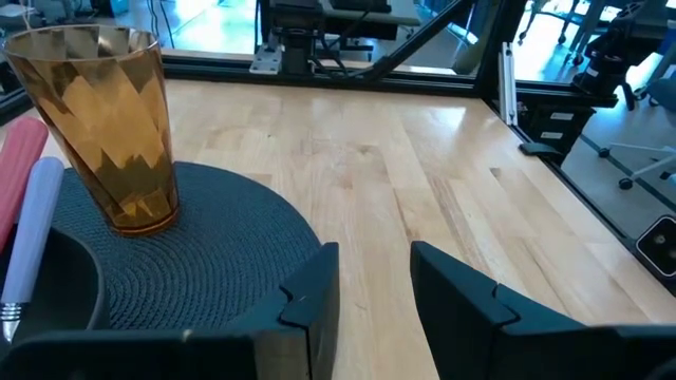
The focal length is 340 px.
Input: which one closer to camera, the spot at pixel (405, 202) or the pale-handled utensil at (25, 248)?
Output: the pale-handled utensil at (25, 248)
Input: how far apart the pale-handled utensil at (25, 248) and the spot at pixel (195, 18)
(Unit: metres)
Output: around 4.244 m
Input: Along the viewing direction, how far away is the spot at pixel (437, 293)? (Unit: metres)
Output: around 0.082 m
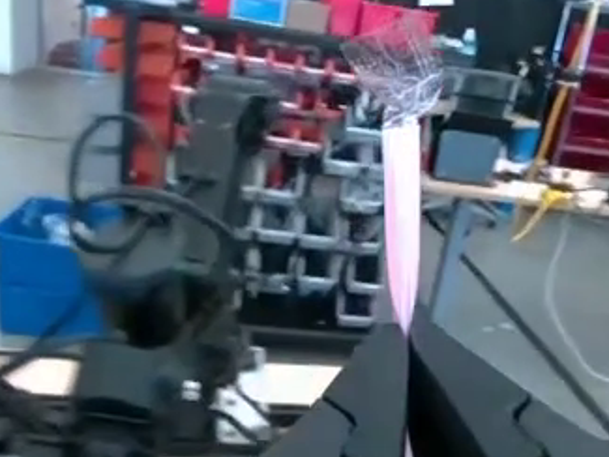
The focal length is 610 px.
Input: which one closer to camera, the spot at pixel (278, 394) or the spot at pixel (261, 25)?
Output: the spot at pixel (278, 394)
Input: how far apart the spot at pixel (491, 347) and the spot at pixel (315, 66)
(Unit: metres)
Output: around 1.511 m
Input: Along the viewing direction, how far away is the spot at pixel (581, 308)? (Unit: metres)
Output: around 3.235 m
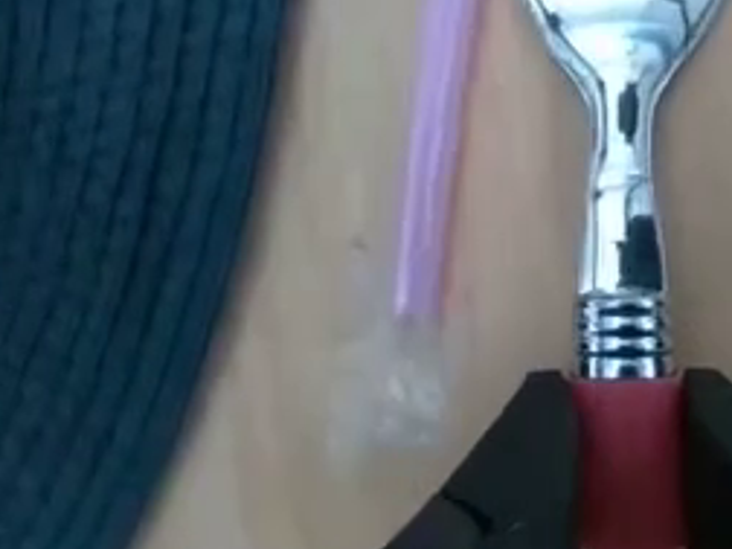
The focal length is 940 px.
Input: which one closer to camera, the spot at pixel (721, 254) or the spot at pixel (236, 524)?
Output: the spot at pixel (721, 254)
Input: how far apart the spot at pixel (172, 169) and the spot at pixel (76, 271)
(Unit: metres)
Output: around 0.019 m
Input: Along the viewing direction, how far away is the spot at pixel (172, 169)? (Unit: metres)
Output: around 0.132 m
